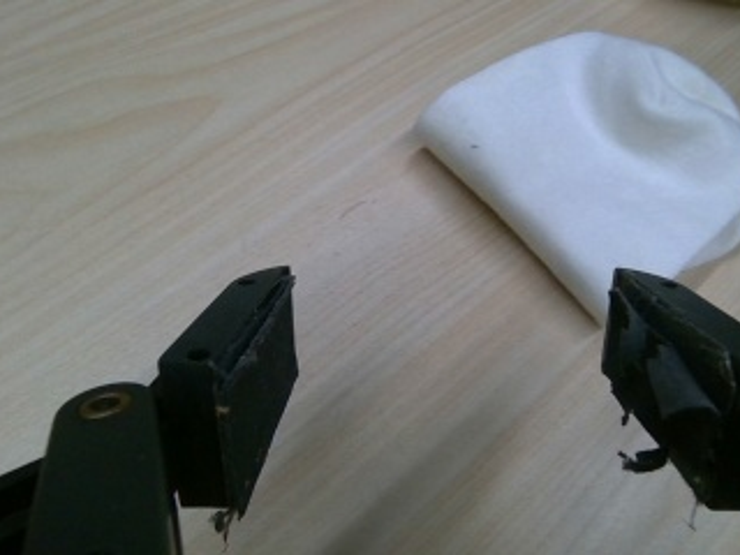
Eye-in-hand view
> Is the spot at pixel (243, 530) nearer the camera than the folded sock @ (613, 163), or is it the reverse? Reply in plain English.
Of the spot at pixel (243, 530) and the folded sock @ (613, 163), nearest the camera position is the spot at pixel (243, 530).
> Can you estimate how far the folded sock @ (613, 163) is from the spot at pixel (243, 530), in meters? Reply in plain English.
A string stretched from the spot at pixel (243, 530) to the folded sock @ (613, 163) would measure 0.138 meters.
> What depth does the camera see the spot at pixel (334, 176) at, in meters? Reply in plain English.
In this image, the depth of the spot at pixel (334, 176) is roughly 0.153 meters.
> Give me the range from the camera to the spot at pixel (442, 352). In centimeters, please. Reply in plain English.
The spot at pixel (442, 352) has a depth from the camera of 12.9 centimeters.
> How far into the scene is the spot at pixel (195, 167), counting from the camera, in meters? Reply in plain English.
The camera sees the spot at pixel (195, 167) at a depth of 0.152 meters.
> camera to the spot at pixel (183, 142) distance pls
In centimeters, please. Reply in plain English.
The z-distance from the camera to the spot at pixel (183, 142) is 15.6 centimeters.
